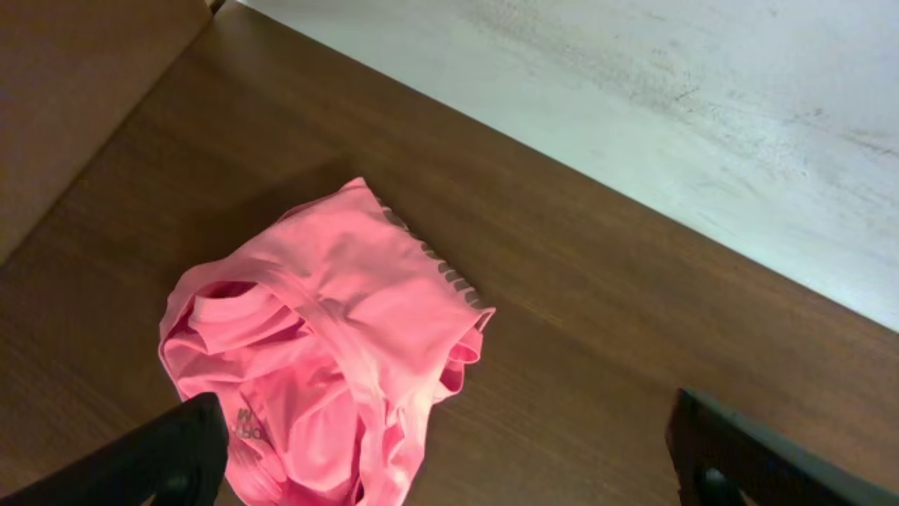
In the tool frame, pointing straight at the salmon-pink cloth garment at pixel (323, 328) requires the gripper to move down.
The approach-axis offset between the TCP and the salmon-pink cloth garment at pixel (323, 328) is 19.2 centimetres.
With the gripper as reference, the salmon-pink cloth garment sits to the left.
